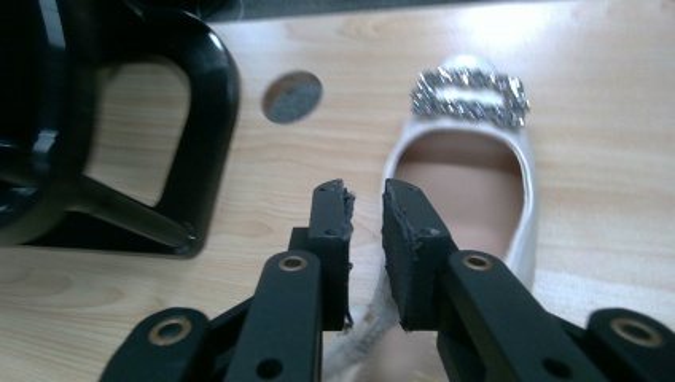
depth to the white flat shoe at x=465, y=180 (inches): 8.0
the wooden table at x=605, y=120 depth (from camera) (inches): 7.7
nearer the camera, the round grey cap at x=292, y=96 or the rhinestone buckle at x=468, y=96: rhinestone buckle
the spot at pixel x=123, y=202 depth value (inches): 6.9
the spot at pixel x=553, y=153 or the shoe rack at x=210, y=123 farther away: shoe rack at x=210, y=123
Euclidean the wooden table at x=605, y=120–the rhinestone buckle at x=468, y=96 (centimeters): 8.3
